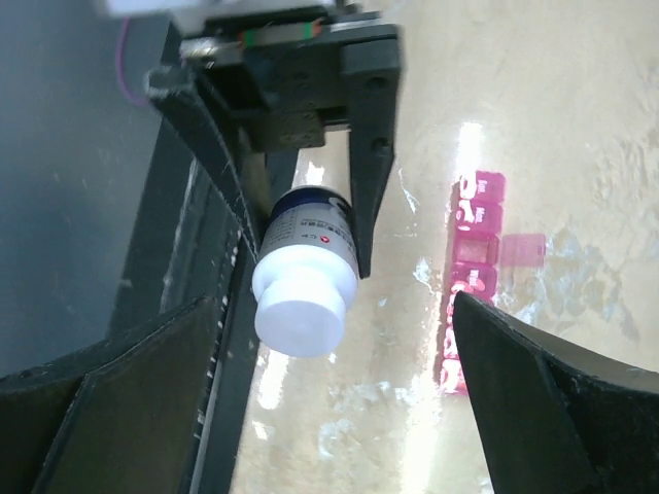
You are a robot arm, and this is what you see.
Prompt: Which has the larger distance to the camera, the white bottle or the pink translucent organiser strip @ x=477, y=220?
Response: The pink translucent organiser strip

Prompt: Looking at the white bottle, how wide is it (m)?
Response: About 0.048 m

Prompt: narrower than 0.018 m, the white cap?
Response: No

